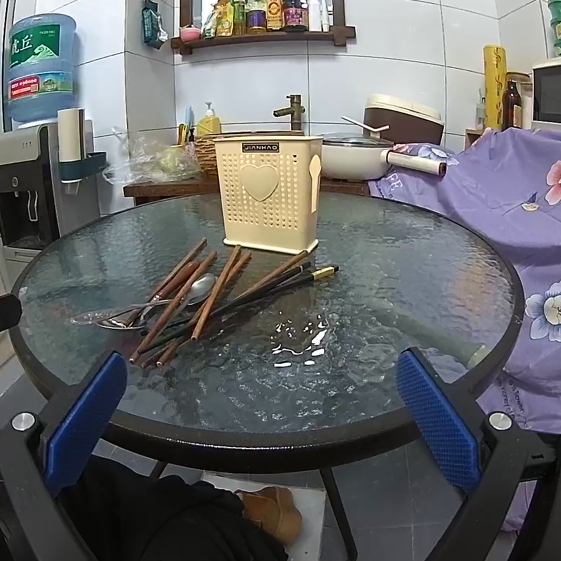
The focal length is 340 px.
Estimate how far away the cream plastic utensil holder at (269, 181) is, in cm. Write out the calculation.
Real size ~ 15.2 cm
Edges: (266, 250), (268, 139)
Size in pixels = sqrt((268 - 266)**2 + (250 - 139)**2) = 111 px
Distance from the camera = focal length * real size / size in pixels = 340 * 15.2 / 111 = 46.6 cm
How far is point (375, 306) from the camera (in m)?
0.329
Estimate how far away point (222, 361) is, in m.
0.259
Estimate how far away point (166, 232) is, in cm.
57.5
